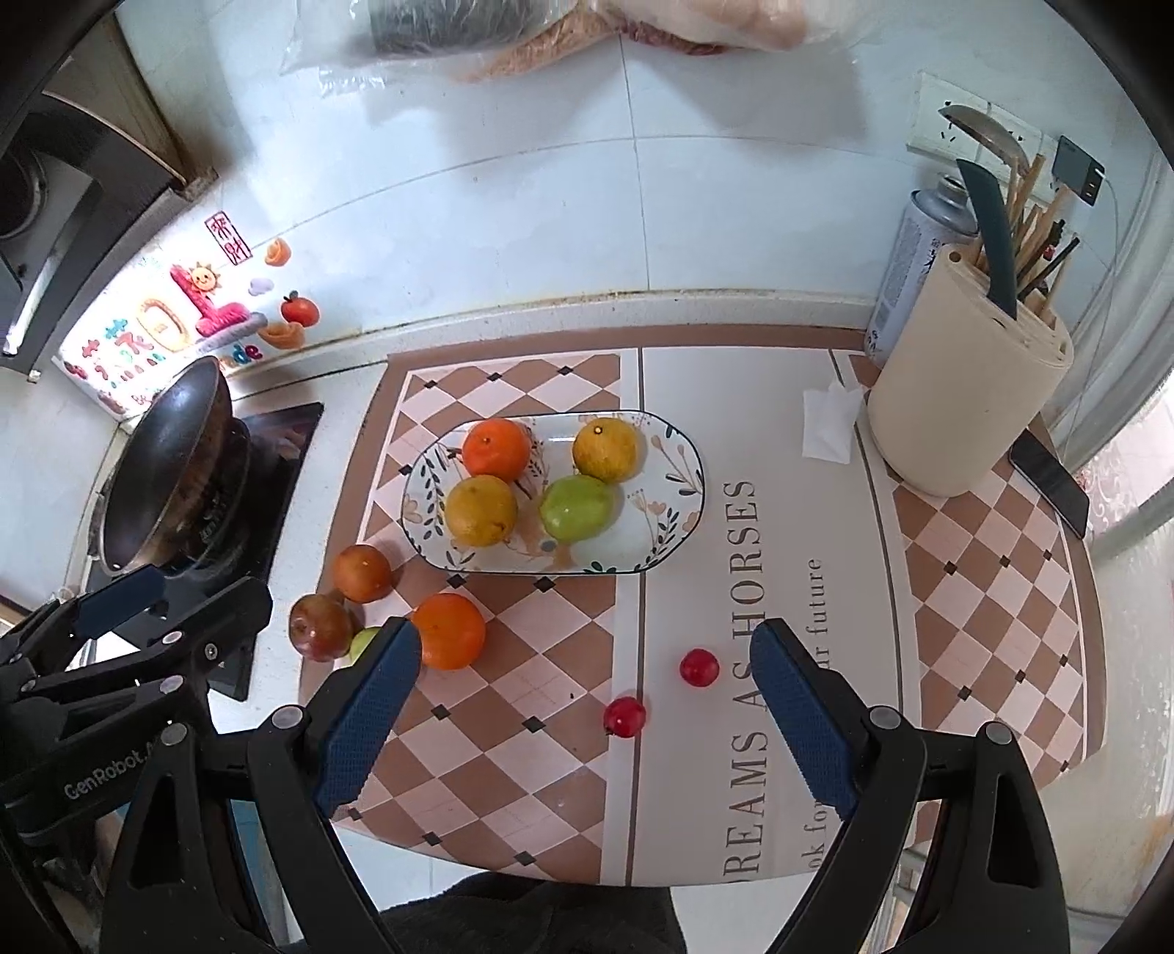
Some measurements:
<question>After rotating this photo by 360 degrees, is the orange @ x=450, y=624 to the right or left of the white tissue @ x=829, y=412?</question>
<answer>left</answer>
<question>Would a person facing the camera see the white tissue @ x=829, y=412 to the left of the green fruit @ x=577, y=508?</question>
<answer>yes</answer>
